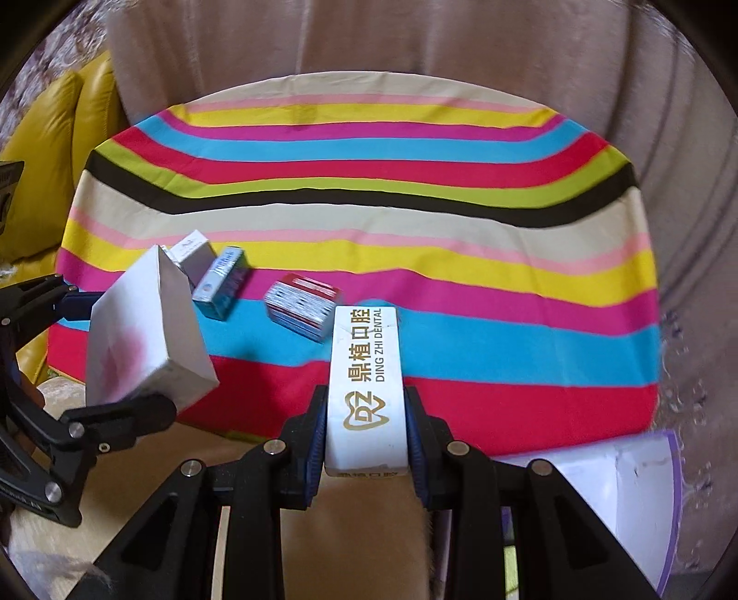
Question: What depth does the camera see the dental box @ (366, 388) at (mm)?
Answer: 106 millimeters

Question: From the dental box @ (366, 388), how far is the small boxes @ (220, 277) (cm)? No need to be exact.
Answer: 20 centimeters

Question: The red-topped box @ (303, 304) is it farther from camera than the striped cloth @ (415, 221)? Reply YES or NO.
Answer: NO

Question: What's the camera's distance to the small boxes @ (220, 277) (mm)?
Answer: 237 millimeters

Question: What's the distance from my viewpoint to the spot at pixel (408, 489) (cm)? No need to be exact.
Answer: 17 centimeters

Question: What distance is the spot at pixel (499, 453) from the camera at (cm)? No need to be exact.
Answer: 18 centimeters

